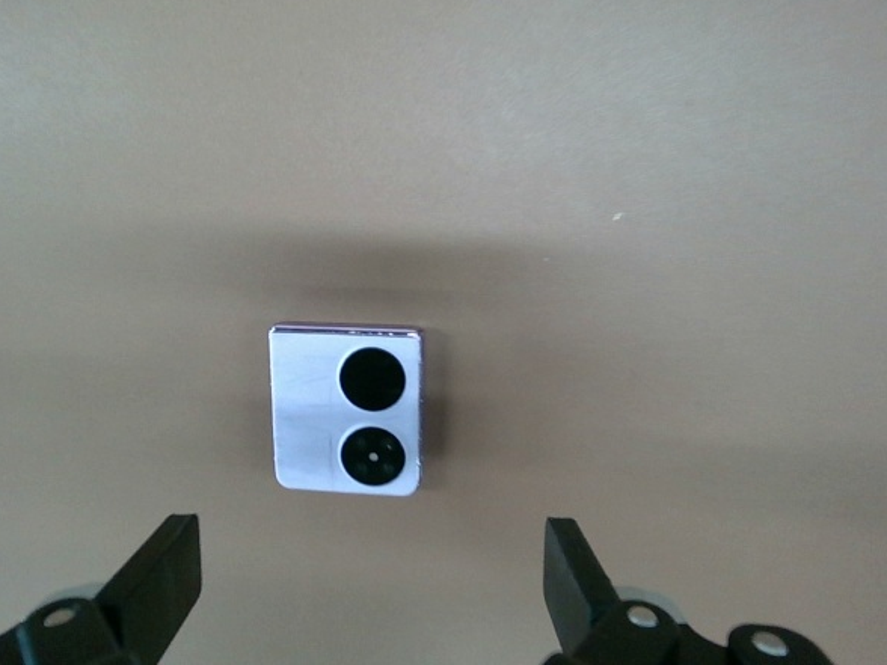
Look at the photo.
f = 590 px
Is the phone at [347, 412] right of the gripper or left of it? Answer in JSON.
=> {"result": "left"}
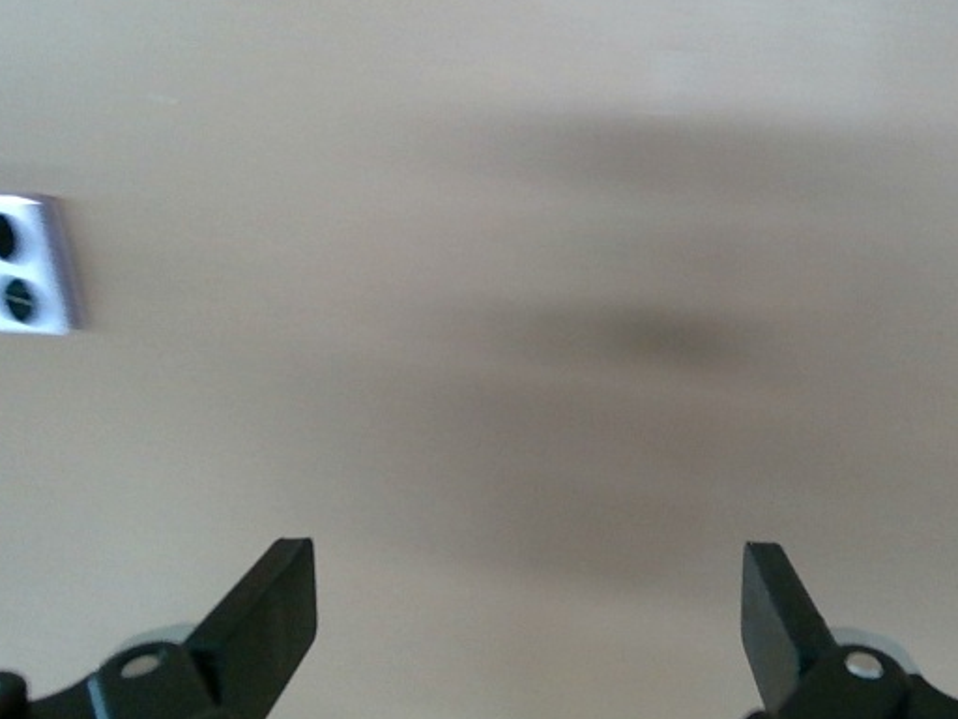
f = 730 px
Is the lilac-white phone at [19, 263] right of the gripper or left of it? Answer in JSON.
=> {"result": "left"}
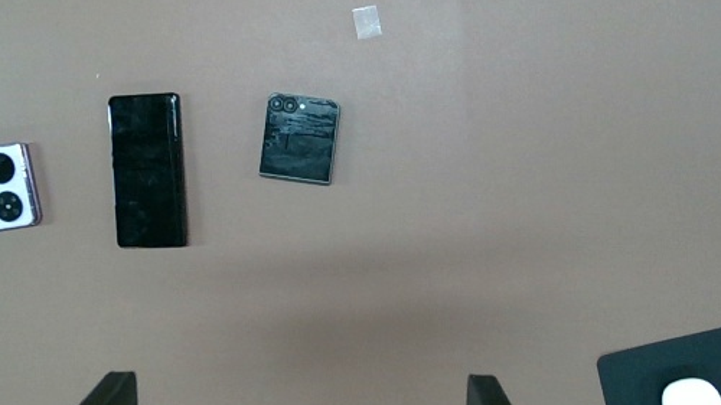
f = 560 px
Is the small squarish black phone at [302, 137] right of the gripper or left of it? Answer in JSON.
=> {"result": "left"}
